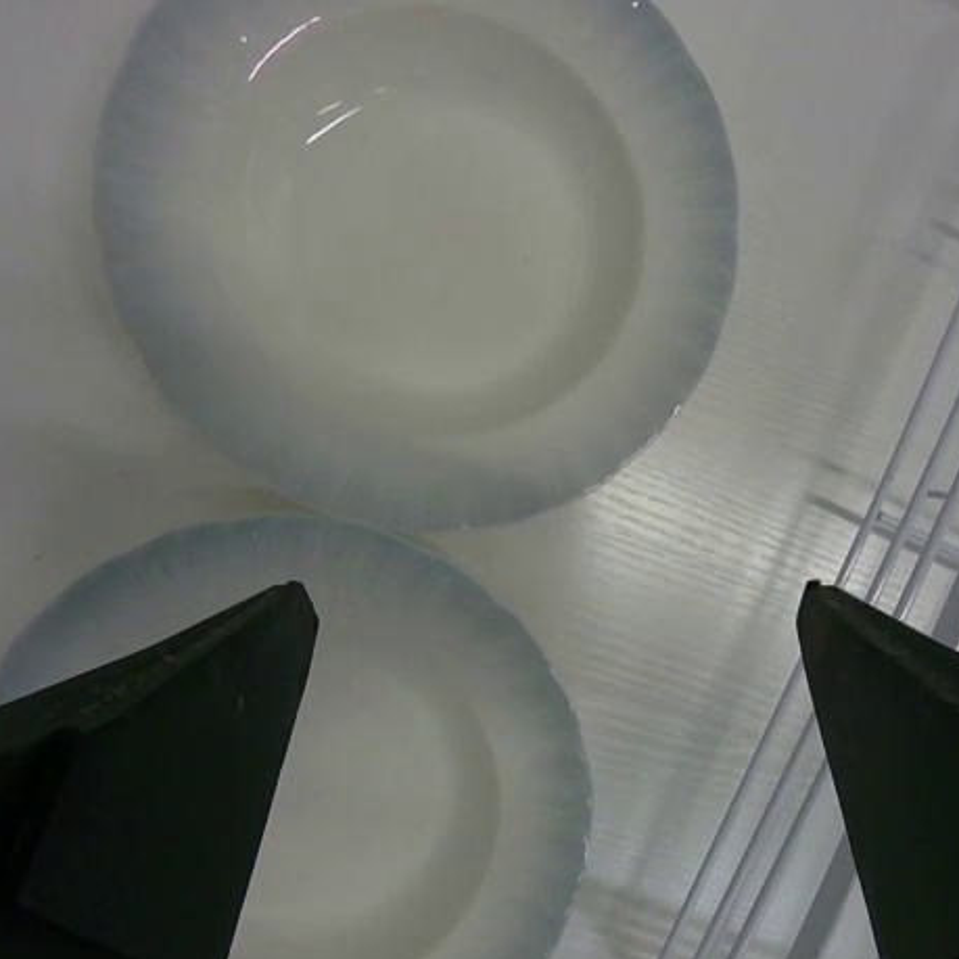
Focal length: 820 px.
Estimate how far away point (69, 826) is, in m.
0.081
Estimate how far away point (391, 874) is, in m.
0.264
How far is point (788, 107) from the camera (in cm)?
28.2
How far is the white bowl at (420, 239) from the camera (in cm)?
23.6
